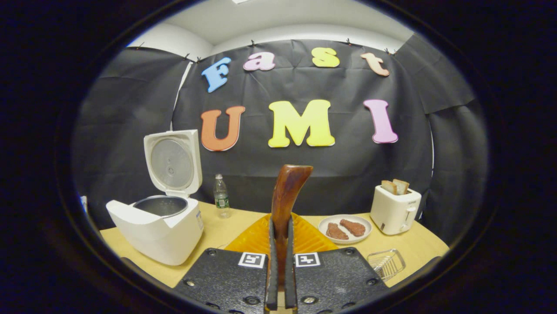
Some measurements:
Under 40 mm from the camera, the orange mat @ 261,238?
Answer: no
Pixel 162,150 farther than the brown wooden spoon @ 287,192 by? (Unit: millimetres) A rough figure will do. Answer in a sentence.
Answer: Pixel 162,150 sits deeper in the scene than the brown wooden spoon @ 287,192, by 242 mm.
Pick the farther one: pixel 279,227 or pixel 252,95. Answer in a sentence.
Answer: Measured from the camera, the farther of pixel 279,227 and pixel 252,95 is pixel 252,95.
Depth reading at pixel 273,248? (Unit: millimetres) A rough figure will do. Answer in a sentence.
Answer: The distance from the camera to pixel 273,248 is 78 mm.
